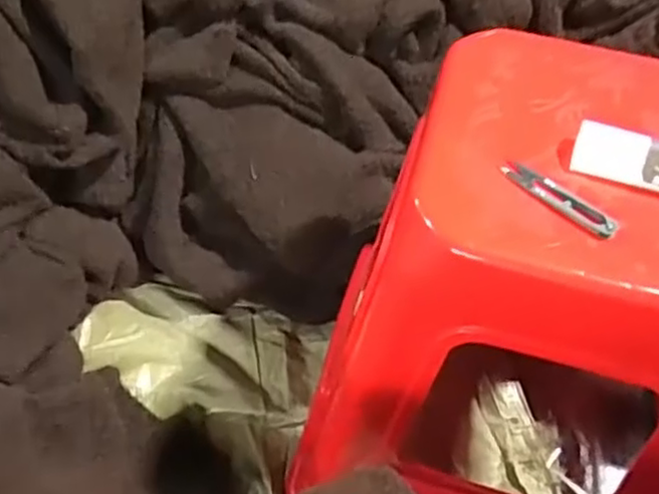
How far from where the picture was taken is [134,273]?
102.6 cm

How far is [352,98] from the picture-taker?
37.92 inches

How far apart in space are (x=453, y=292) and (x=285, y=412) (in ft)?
1.535

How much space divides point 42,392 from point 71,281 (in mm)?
151

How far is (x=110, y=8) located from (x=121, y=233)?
1.023 feet

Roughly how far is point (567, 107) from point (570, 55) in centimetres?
7.3

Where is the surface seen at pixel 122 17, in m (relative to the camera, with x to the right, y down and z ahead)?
(-0.275, -0.304, 0.929)

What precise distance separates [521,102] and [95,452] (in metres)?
0.650

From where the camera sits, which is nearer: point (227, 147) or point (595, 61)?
point (595, 61)

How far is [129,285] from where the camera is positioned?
1035 mm

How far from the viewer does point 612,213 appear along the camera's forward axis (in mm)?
563

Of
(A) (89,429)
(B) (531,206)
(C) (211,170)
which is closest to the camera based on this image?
(B) (531,206)

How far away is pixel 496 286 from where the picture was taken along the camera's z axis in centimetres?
54.9

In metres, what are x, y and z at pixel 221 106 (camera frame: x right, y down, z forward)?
(-0.151, -0.195, 0.983)

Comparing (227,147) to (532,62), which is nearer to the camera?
(532,62)

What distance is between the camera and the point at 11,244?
93.1 centimetres

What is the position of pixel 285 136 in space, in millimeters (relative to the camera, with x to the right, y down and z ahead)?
(-60, -152, 970)

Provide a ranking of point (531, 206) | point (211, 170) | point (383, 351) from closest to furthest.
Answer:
1. point (531, 206)
2. point (383, 351)
3. point (211, 170)

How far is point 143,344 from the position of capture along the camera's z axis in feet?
3.349

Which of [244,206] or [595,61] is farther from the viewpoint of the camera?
[244,206]

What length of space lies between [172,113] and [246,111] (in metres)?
0.110

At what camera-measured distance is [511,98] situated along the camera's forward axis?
64.9cm

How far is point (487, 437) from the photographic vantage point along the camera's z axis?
94.9 centimetres
